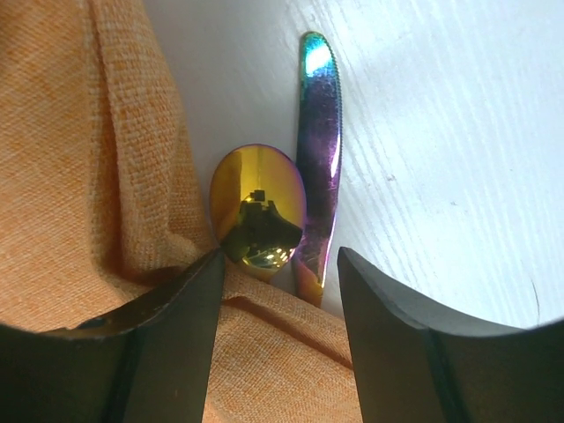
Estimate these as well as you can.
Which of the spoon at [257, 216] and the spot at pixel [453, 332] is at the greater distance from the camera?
The spoon at [257, 216] lies farther out.
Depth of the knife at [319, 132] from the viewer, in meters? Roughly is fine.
That's 0.14 meters.
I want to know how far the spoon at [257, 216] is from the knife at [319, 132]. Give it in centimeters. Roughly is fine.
Roughly 4 centimeters in a straight line.
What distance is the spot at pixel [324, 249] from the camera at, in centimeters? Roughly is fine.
Estimated at 16 centimeters.
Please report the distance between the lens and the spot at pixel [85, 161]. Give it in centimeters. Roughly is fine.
About 13 centimeters from the camera.
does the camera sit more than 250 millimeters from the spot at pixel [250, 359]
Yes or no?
No.
